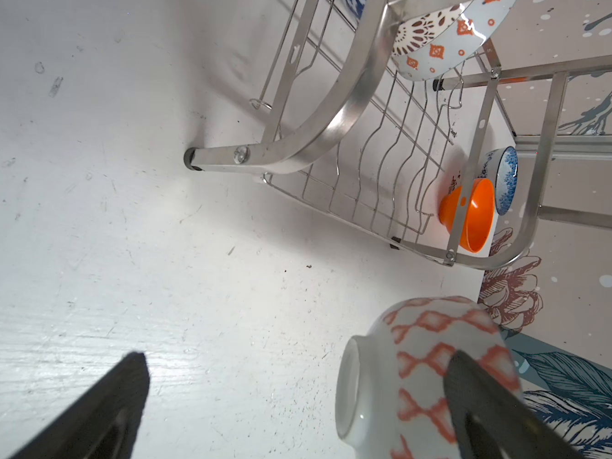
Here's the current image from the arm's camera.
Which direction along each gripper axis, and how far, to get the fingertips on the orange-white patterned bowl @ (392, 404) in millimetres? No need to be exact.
Right: 44mm, down: 51mm, forward: 19mm
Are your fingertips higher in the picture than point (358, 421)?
Yes
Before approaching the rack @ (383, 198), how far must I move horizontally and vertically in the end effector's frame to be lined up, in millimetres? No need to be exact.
Right: 121mm, down: 105mm
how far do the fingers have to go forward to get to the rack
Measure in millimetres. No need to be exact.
Approximately 295mm
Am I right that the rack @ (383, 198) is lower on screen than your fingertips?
No
